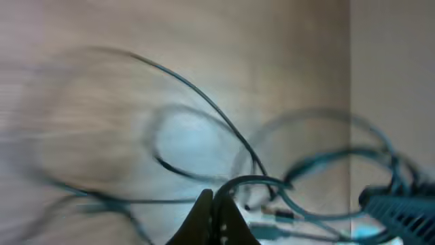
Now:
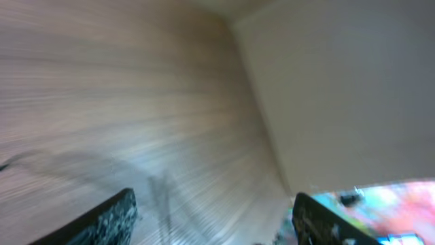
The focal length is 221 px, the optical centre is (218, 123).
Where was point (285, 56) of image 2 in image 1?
[409, 43]
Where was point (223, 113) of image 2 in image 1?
[309, 96]
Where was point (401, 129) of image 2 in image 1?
out of view
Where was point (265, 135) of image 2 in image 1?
[345, 135]
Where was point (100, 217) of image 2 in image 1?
on the gripper
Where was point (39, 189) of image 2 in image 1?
[93, 131]
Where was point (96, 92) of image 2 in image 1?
[181, 28]
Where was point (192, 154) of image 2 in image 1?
[266, 136]
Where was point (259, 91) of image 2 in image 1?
[355, 81]
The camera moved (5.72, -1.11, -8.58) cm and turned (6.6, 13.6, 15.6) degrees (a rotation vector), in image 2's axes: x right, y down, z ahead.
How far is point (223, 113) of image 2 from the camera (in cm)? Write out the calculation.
Match in image 1: (309, 96)
Lens distortion: small
Without the rotation = (309, 96) rotated by (-6.6, -13.6, -15.6) degrees = (246, 107)
Disparity in x = 246 − 223 = 23 px
Pixels from centre = 246 − 218 = 28 px
Depth = (focal length × move right − pixels from centre × move ahead) ÷ disparity = (221 × 5.72 − 28 × (-8.58)) ÷ 23 = (1264.12 − (-240.24)) ÷ 23 = 1504.36 ÷ 23 = 65.4 cm
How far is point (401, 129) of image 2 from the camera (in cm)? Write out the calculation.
Match in image 1: out of view, so can't triangulate
Depth ≈ 70.5 cm
